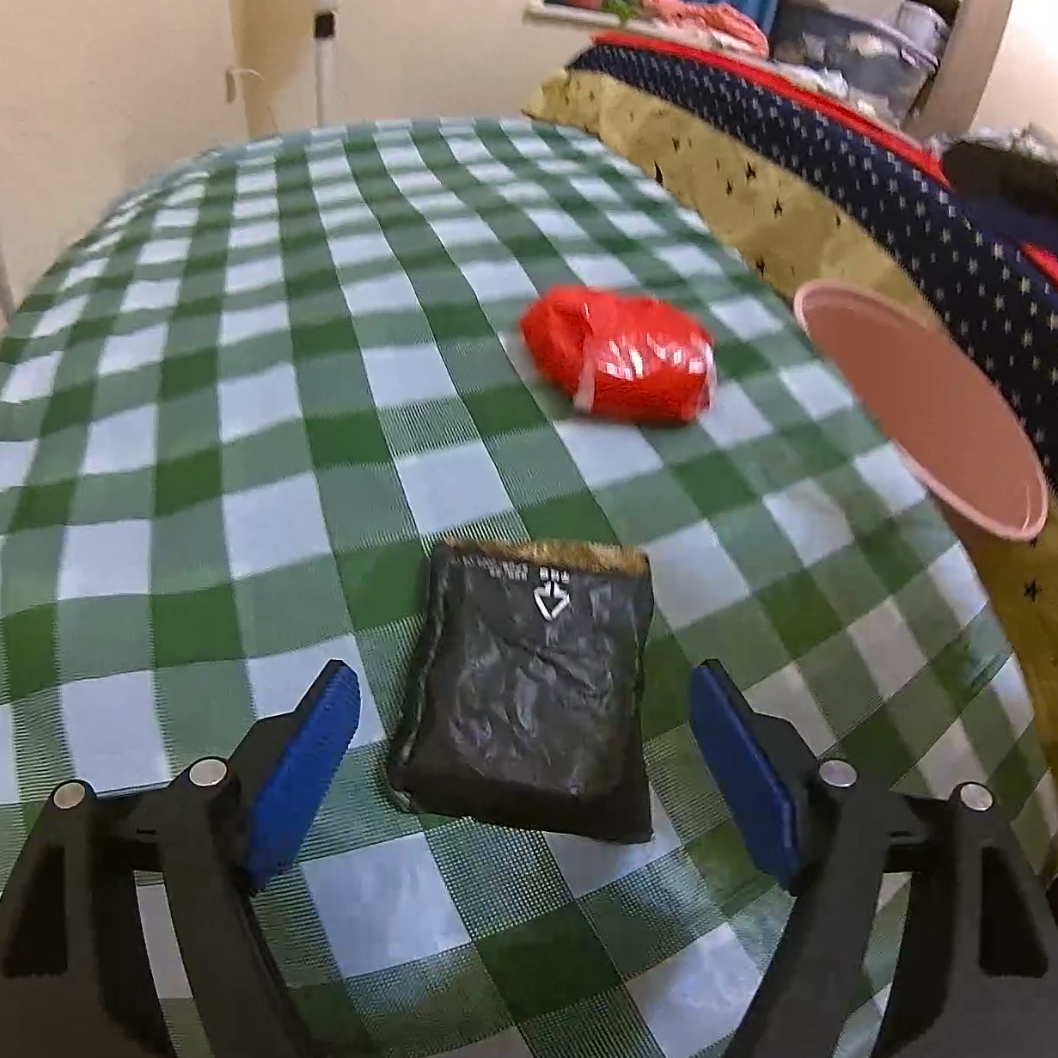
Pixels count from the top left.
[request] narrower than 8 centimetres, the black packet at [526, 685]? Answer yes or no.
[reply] yes
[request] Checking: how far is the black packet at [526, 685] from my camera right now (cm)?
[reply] 13.2 centimetres
